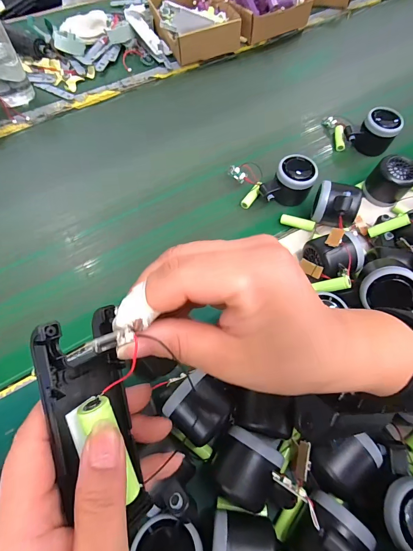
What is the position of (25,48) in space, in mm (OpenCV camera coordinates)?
(-341, -427, 579)

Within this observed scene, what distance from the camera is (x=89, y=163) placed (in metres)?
0.475

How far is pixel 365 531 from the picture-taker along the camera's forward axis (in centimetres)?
25.6

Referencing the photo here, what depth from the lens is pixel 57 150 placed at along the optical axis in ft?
1.592

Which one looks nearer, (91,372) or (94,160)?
(91,372)

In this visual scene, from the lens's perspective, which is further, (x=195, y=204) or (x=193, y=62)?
(x=193, y=62)

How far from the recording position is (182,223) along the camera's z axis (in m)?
0.475

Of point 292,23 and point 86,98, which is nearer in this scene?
point 86,98

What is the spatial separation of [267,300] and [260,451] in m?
0.223

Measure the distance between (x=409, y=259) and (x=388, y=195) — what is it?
141mm

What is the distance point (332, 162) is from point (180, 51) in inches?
14.02

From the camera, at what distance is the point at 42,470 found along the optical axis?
4.83 inches

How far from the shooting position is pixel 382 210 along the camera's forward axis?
474 millimetres

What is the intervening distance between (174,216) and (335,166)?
0.920 feet

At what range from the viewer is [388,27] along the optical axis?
2.279 ft

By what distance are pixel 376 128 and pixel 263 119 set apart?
7.51 inches

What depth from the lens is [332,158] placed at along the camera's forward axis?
1.708 ft

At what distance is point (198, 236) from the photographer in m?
0.469

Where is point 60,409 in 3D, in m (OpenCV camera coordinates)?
(-0.064, 0.058, 0.133)

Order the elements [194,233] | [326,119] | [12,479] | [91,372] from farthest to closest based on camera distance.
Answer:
[326,119], [194,233], [91,372], [12,479]

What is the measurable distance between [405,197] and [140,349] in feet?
1.683

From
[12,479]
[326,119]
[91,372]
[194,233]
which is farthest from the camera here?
[326,119]

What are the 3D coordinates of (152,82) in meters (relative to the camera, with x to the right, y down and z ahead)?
(-0.103, -0.372, 0.593)
